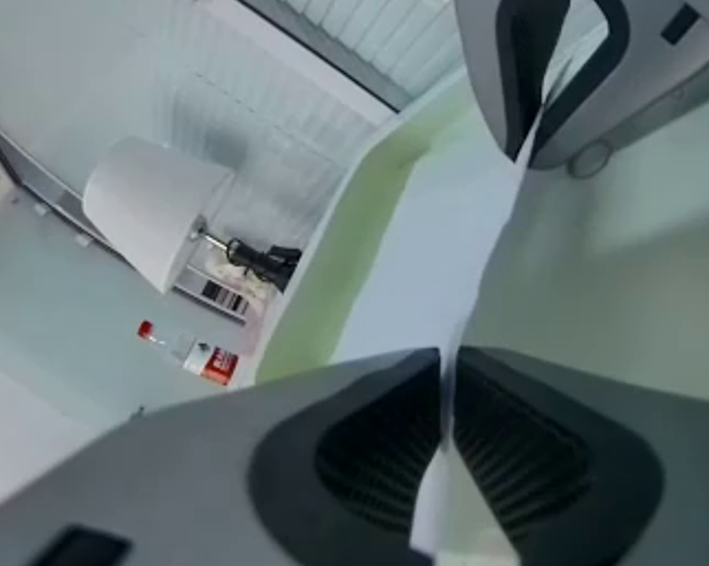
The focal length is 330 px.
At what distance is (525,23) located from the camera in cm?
8.5

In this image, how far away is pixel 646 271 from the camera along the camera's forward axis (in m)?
0.102

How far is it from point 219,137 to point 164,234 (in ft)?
0.625

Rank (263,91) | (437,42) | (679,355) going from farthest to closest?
1. (263,91)
2. (437,42)
3. (679,355)

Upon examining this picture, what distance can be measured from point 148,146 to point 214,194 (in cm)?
11.4

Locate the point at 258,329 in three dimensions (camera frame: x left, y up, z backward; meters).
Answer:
(0.196, -0.097, -0.720)

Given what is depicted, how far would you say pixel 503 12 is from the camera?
81 mm

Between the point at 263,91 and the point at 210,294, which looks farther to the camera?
the point at 210,294

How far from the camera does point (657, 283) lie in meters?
0.093

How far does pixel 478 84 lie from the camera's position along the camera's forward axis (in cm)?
11.2

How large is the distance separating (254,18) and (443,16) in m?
0.183

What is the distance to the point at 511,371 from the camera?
0.305ft

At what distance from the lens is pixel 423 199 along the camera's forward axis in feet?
0.913

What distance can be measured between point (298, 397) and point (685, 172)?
6.62 inches

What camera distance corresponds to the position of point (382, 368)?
0.337ft

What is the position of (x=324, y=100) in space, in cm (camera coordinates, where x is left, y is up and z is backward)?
(4.4, 21.2, -36.0)

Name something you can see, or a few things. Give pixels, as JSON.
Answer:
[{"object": "thin white sheet", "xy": [448, 269]}]

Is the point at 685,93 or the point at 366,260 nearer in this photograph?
the point at 685,93
